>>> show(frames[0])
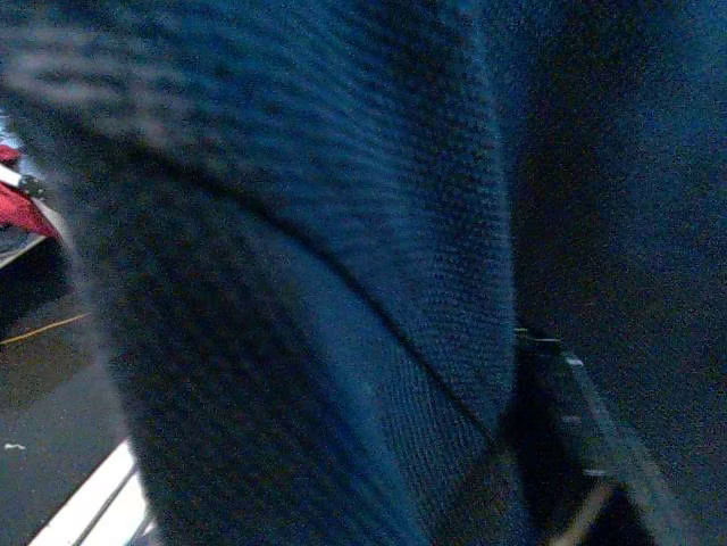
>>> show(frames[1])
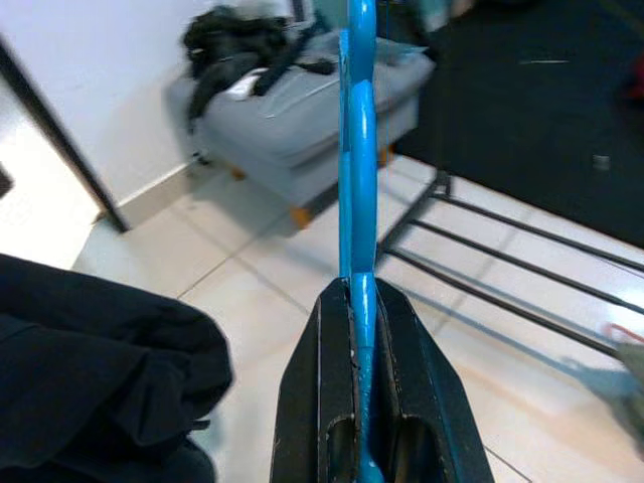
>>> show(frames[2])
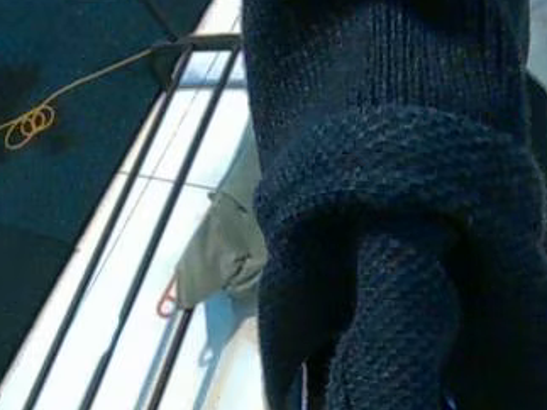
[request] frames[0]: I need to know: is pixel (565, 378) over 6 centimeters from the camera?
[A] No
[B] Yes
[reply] [B] Yes
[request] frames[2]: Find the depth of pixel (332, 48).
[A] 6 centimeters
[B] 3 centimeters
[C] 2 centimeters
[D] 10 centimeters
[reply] [D] 10 centimeters
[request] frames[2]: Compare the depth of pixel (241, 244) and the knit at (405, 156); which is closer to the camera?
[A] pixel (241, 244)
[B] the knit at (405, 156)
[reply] [B] the knit at (405, 156)
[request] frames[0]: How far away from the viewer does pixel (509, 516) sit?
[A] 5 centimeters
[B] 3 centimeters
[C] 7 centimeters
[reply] [C] 7 centimeters
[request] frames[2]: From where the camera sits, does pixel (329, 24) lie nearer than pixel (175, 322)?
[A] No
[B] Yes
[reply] [B] Yes
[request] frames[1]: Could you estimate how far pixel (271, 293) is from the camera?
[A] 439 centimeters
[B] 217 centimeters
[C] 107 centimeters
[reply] [C] 107 centimeters
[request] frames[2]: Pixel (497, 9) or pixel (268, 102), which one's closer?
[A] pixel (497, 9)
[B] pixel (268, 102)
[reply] [A] pixel (497, 9)
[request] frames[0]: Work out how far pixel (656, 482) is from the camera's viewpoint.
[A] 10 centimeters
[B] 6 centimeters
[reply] [B] 6 centimeters
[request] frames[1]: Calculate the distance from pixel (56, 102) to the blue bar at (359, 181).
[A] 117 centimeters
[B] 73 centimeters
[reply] [A] 117 centimeters
